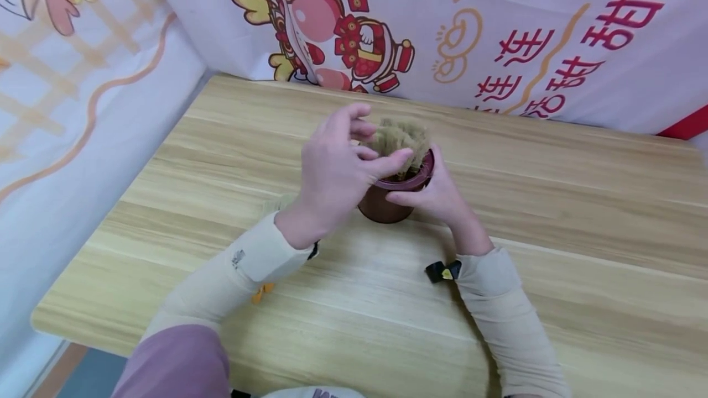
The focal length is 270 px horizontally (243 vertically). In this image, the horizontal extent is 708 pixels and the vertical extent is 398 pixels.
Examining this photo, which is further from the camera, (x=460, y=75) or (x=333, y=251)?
(x=460, y=75)

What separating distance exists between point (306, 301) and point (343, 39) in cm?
50.6

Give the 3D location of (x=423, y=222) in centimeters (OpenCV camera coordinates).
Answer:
(10.8, 4.5, 44.7)

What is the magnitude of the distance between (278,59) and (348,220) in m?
0.442

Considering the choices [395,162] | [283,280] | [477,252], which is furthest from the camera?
[283,280]

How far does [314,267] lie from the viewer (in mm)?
412

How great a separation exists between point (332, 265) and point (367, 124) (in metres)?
0.251

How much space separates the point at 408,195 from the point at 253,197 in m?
0.281

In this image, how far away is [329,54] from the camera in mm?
511

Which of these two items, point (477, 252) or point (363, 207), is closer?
point (477, 252)

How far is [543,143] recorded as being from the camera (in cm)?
51.2

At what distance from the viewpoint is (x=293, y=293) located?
1.283 ft

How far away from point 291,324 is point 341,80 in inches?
20.30

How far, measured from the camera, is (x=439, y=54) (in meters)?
0.451

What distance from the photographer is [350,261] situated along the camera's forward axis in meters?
0.416

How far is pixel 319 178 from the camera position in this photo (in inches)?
8.61

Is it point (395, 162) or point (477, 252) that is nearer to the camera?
point (395, 162)

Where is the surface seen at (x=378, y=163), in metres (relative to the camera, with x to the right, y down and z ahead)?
(0.017, -0.035, 0.238)

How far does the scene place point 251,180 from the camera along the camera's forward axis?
1.592ft

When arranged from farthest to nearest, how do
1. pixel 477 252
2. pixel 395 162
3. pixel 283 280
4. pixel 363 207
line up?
pixel 363 207 > pixel 283 280 > pixel 477 252 > pixel 395 162

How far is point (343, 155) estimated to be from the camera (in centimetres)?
22.1

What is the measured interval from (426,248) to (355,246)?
0.379 feet

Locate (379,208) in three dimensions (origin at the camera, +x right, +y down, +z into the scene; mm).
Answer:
(32, 18, 430)
